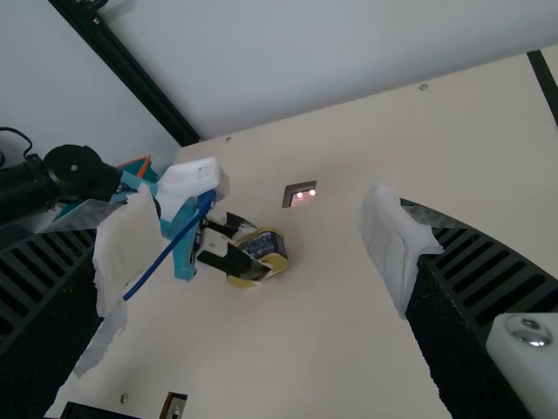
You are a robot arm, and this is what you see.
3D dist pixel (142, 390) to pixel (262, 141): 520 millimeters
camera depth of pixel (131, 101): 868 millimeters
camera distance difference pixel (297, 139) vs pixel (168, 327): 126 millimeters
farther item, pixel (142, 390) vs pixel (262, 141): pixel (262, 141)
